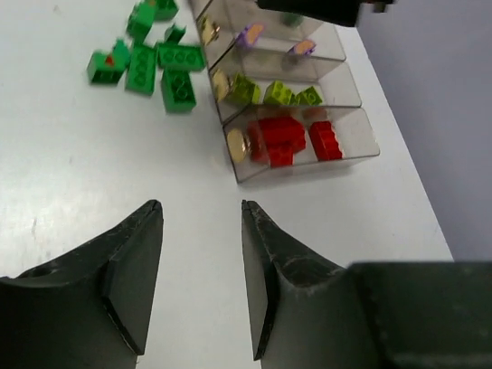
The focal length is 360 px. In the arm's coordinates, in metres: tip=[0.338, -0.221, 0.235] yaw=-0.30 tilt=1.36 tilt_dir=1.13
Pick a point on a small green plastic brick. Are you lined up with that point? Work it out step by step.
Small green plastic brick: pixel (179, 99)
Spot straight below the gripper: (81, 273)
Offset right in the image: about 0.075 m
Offset up in the image: about 0.200 m
Image right, in the arm's axes = (cos(yaw), sin(yaw)) = (cos(-0.30), sin(-0.30)) = (0.955, -0.296)
Image up, in the arm's axes = (-sin(yaw), cos(yaw)) = (0.296, 0.955)
Move = offset right * image right + offset up * image up = 0.075 * (0.955, -0.296) + 0.200 * (0.296, 0.955) = (0.131, 0.169) m
Goal = tip + move = (0.338, -0.221) + (0.131, 0.169) = (0.469, -0.052) m
Distance to move = sqrt(0.131^2 + 0.169^2) = 0.214 m
Lined up (within 0.02 m)? 0.214 >= 0.02, so no
